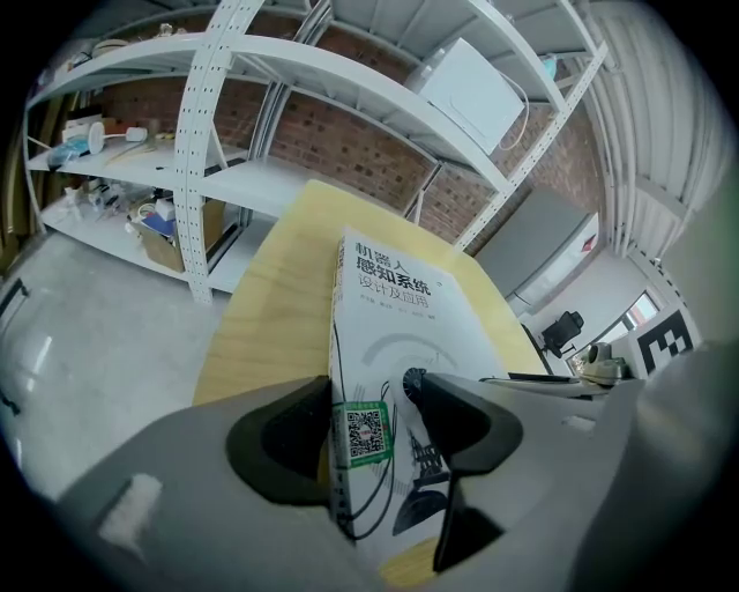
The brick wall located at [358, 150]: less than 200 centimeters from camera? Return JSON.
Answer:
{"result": true}
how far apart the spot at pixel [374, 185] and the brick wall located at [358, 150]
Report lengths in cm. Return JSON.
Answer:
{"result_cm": 23.4}
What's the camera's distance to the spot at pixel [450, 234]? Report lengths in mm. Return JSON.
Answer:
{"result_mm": 1339}
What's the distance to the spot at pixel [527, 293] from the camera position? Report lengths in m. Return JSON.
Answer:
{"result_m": 1.053}
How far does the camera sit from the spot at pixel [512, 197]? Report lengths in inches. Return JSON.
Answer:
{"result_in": 43.1}
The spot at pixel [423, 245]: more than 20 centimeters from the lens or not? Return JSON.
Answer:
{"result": true}
